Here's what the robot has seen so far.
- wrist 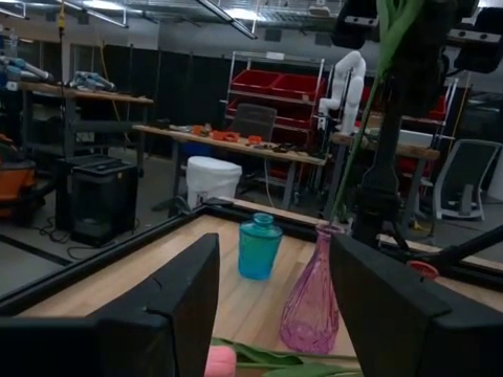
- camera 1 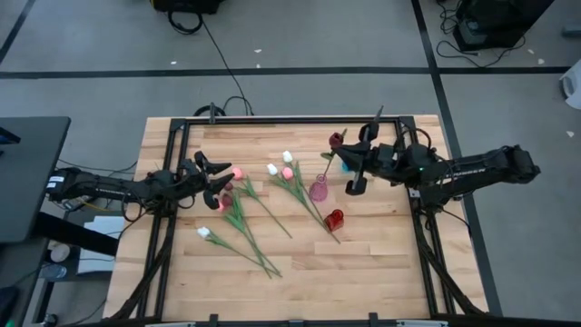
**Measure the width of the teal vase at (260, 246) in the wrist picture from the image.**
6.4 centimeters.

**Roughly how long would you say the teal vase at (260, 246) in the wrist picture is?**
10.6 centimeters.

